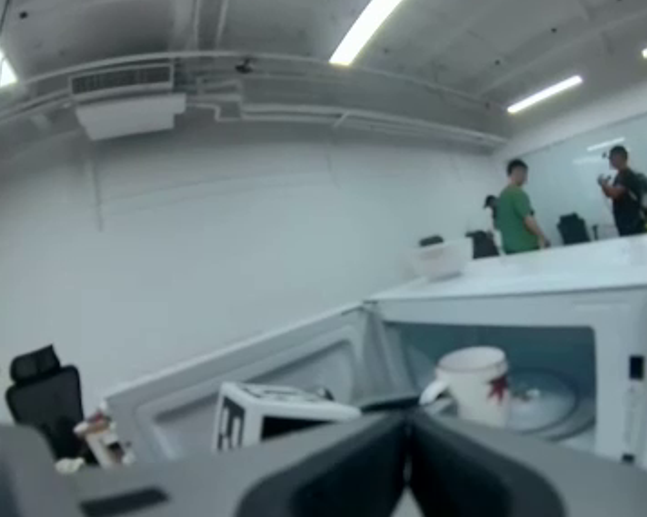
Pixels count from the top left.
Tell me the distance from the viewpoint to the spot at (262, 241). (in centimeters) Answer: About 307.4cm.
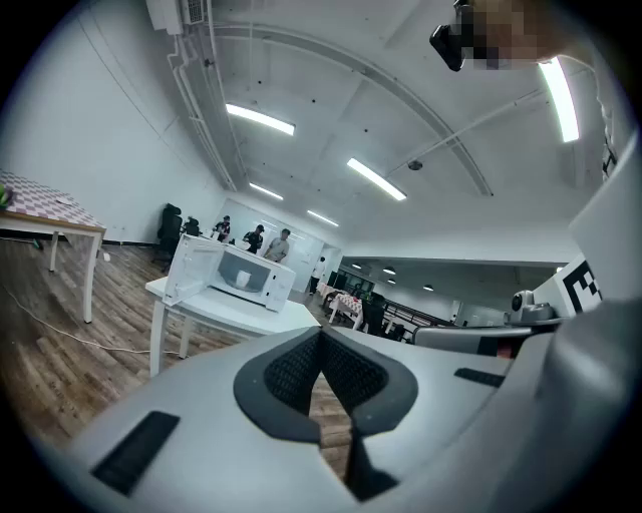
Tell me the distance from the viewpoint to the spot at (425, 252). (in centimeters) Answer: About 292.6cm.
